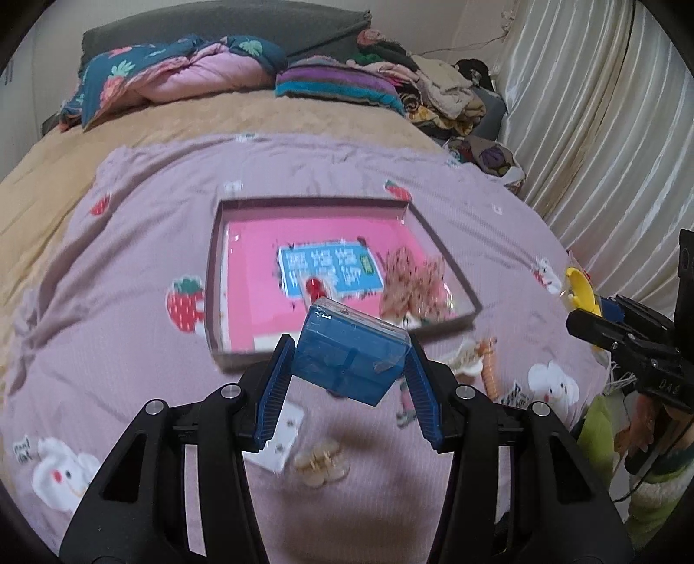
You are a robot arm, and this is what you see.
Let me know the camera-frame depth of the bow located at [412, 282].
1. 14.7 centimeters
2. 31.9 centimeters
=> 2
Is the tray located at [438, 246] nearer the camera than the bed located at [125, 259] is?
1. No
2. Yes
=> 1
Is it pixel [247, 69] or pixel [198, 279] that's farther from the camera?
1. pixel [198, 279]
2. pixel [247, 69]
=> 2
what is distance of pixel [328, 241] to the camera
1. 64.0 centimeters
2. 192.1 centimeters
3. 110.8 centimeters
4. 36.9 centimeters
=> 4
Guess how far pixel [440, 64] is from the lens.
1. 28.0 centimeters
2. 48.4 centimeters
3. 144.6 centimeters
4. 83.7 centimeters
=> 3
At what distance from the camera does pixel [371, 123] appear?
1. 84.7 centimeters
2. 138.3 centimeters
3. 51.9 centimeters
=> 1
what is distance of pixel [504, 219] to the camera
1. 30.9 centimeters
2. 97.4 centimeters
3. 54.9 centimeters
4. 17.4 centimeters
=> 3
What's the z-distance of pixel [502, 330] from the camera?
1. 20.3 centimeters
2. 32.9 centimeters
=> 2
